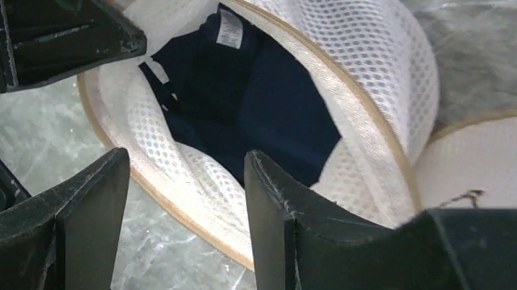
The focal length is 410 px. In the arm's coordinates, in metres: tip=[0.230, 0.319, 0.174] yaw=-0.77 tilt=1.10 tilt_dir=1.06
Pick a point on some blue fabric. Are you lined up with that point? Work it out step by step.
Blue fabric: pixel (245, 106)
Going straight down, the gripper lands at: (297, 166)
Error right in the picture ~ -0.021 m
Error up in the picture ~ 0.039 m
Picture right, in the arm's axes = (cos(yaw), sin(yaw)) = (cos(-0.77), sin(-0.77)) = (0.718, -0.696)
Picture up, in the arm's axes = (-sin(yaw), cos(yaw)) = (0.696, 0.718)
Move = error right * picture right + error up * picture up = -0.021 * (0.718, -0.696) + 0.039 * (0.696, 0.718) = (0.012, 0.043) m
Goal = tip + move = (0.230, 0.319) + (0.012, 0.043) = (0.242, 0.362) m
Distance to move = sqrt(0.012**2 + 0.043**2) = 0.045 m
Lined up (within 0.02 m)? 0.045 >= 0.02, so no
